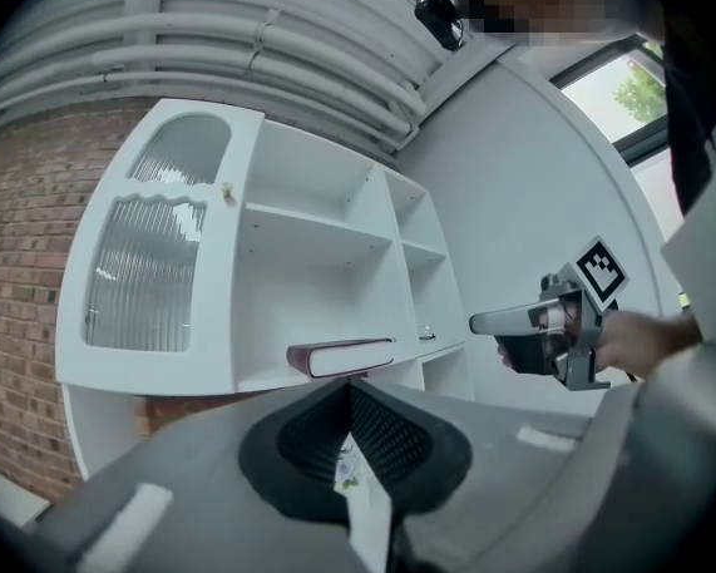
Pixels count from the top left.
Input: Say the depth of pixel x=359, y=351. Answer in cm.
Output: roughly 30.4 cm
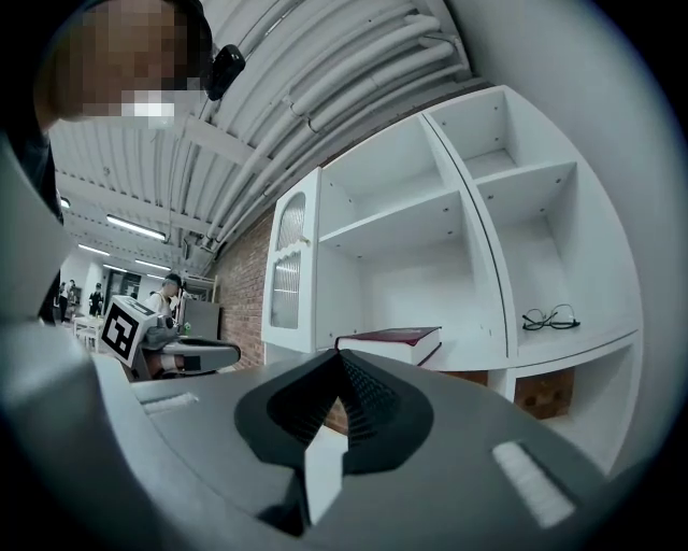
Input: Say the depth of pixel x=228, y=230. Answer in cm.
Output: roughly 195.6 cm
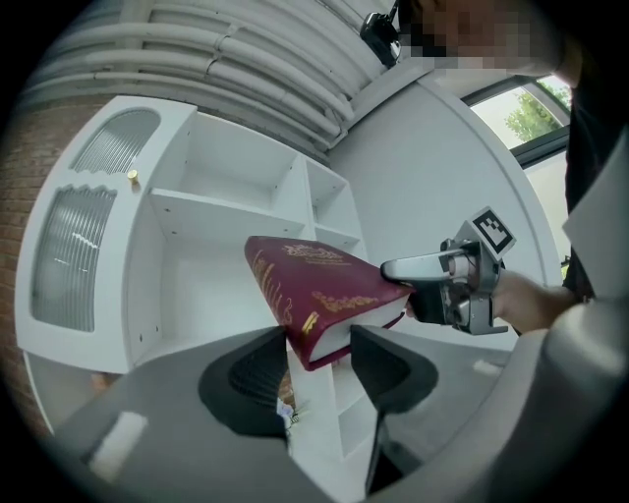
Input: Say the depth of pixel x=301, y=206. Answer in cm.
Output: roughly 45.4 cm
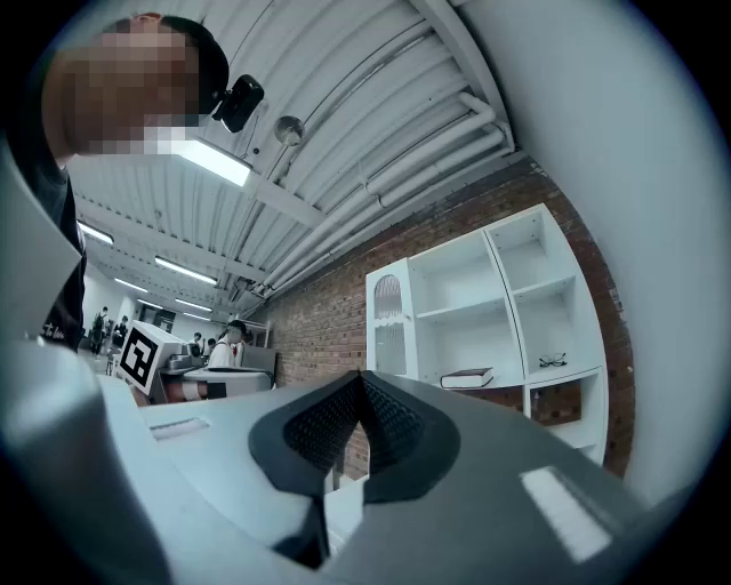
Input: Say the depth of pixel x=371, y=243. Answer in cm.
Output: roughly 163.2 cm
